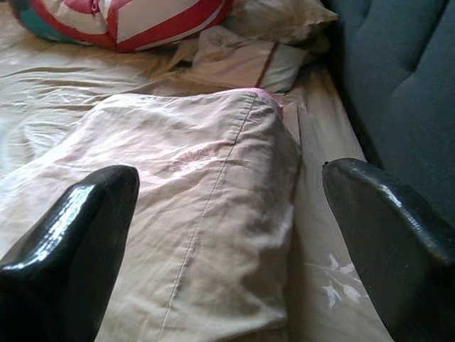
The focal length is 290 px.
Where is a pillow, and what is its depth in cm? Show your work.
Pixel: (286, 21)
Opposite edges: (225, 22), (331, 22)
Span in pixels = 331 − 225 = 106 px
Real span ≈ 26.8 cm
Depth = focal length × real span / span in pixels = 290 × 26.8 / 106 = 73.3 cm
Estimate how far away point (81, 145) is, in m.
0.43
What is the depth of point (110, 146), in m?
0.43
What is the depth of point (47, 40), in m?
1.02
